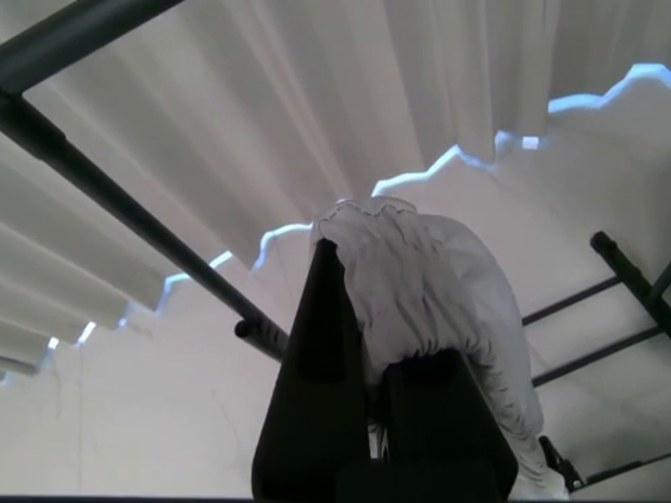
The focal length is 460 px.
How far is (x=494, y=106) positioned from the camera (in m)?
1.253

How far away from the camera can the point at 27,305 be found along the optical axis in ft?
4.532

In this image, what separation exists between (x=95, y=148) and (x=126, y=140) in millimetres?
78

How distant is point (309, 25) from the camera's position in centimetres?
96.6

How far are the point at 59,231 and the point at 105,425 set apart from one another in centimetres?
64.1

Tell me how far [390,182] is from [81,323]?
3.873 ft

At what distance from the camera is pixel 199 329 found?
1468mm

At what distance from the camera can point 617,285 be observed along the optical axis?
3.783 ft

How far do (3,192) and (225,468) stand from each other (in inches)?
35.98

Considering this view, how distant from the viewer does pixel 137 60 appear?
913mm

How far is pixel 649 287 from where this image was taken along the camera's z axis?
3.623 ft

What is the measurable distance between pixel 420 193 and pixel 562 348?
608 millimetres

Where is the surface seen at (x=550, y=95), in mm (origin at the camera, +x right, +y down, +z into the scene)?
(598, -435, 1280)

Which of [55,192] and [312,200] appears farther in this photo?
[312,200]

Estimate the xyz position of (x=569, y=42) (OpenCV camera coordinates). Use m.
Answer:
(0.615, -0.550, 1.205)

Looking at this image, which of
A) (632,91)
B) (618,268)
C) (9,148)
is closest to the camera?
(9,148)

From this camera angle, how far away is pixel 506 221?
1.328 meters

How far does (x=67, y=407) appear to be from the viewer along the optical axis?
57.89 inches

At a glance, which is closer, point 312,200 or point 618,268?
point 618,268

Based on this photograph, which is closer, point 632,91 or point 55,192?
point 55,192

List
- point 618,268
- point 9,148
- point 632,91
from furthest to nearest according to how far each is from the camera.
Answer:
1. point 632,91
2. point 618,268
3. point 9,148

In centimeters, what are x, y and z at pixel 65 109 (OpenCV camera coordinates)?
(-56.9, -29.9, 92.3)

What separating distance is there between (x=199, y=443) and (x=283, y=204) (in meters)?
0.754
